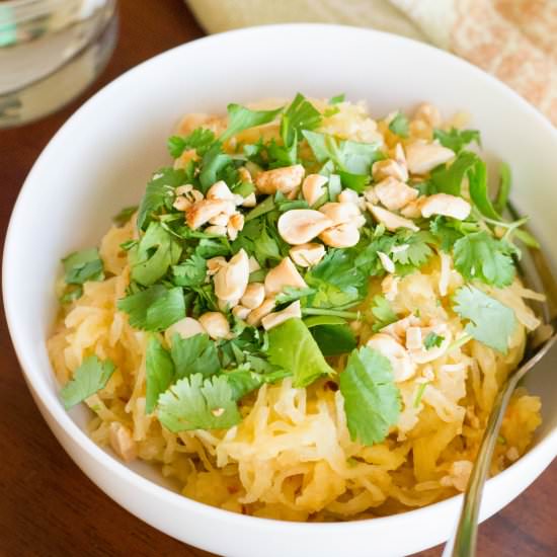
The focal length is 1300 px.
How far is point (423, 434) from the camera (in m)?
0.33
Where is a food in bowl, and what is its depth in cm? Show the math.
Position in the image: (303, 313)
Edges: (52, 353), (542, 297)
Size in the image = sqrt((542 - 52)^2 + (353 - 297)^2) = 493 px
Actual size: about 12.7 cm
Depth = focal length * actual size / size in the image = 1300 * 12.7 / 493 = 33.5 cm
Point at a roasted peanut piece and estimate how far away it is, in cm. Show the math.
Position in the image: (302, 225)
Edges: (279, 230), (330, 220)
Size in the image = sqrt((330 - 279)^2 + (230 - 220)^2) = 52 px
Actual size: about 1.4 cm
Depth = focal length * actual size / size in the image = 1300 * 1.4 / 52 = 35.0 cm
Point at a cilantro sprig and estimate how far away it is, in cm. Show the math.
Position in the image: (370, 396)
Edges: (366, 346), (373, 444)
Size in the image = sqrt((373 - 366)^2 + (444 - 346)^2) = 98 px
Actual size: about 2.4 cm
Depth = focal length * actual size / size in the image = 1300 * 2.4 / 98 = 31.8 cm
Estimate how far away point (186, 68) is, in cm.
39.4
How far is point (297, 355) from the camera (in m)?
0.32
